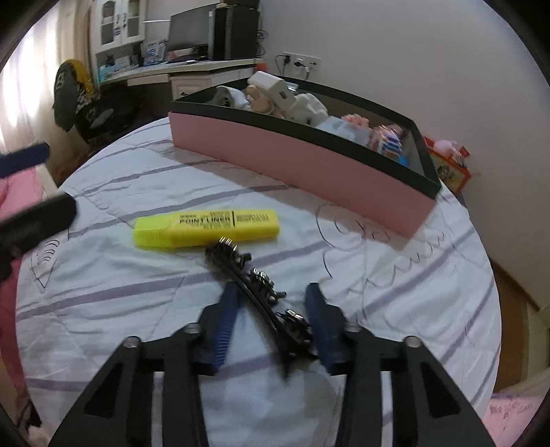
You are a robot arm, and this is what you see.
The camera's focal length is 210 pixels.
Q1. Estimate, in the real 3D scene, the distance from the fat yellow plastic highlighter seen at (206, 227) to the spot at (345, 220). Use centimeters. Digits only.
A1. 10.7

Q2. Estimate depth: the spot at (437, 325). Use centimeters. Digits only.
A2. 10.7

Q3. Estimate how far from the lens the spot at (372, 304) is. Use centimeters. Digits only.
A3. 11.9

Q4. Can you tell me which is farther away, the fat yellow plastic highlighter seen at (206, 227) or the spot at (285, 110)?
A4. spot at (285, 110)

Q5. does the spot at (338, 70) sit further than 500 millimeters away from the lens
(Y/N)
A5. Y

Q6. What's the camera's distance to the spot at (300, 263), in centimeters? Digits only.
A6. 13.5

